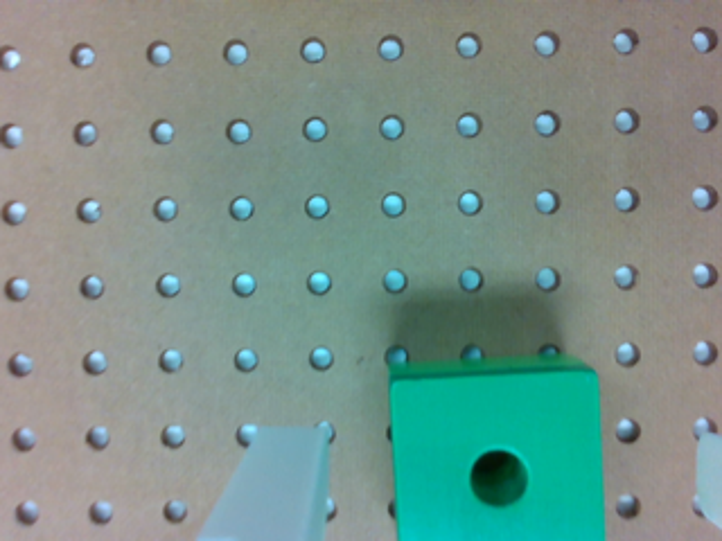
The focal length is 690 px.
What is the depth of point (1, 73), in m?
0.225
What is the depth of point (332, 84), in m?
0.224
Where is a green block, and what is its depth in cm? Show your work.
Pixel: (497, 436)
Opposite edges: (392, 455), (600, 446)
Size in the image = √((600 − 392)² + (455 − 446)²) = 208 px
Actual size ≈ 5.8 cm
Depth = focal length × actual size / size in the image = 690 × 5.8 / 208 = 19.2 cm
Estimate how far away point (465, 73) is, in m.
0.223
